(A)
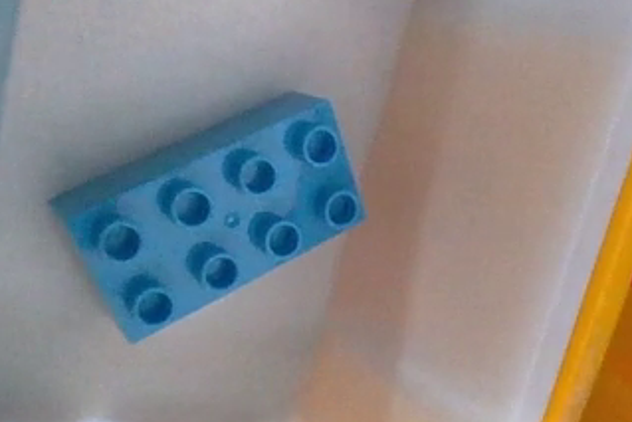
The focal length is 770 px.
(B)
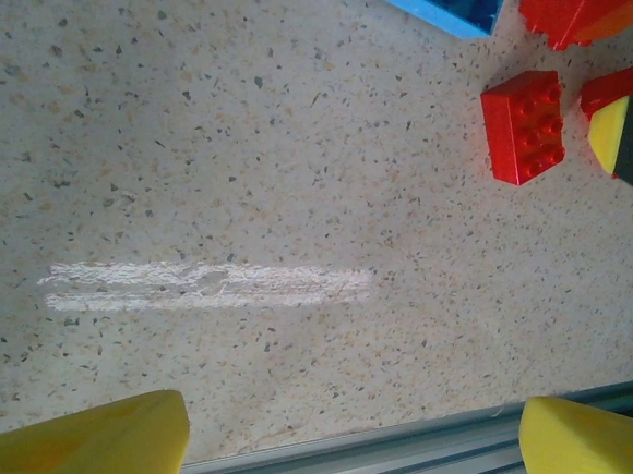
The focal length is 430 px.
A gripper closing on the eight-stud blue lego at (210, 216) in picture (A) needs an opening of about 3 cm.
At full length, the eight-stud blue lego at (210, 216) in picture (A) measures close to 6 cm.
